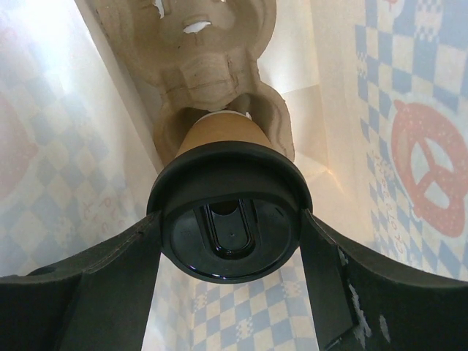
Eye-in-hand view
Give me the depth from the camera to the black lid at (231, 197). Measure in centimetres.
about 12 cm

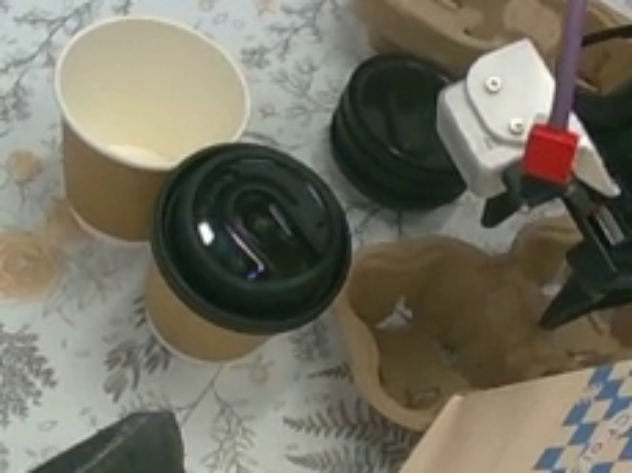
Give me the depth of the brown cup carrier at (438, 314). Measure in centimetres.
about 60 cm

